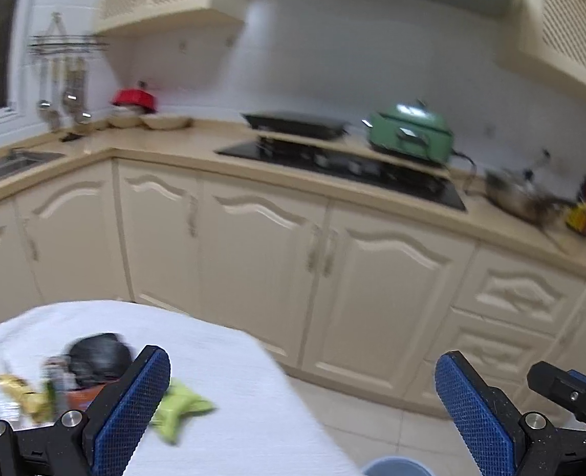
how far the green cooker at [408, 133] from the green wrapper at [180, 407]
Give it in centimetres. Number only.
82.9
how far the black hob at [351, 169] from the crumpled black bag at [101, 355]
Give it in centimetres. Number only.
84.8
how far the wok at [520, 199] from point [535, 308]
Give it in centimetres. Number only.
34.8
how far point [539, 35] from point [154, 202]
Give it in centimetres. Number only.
149.3
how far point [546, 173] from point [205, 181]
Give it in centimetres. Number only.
138.3
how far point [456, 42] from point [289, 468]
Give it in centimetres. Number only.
145.4
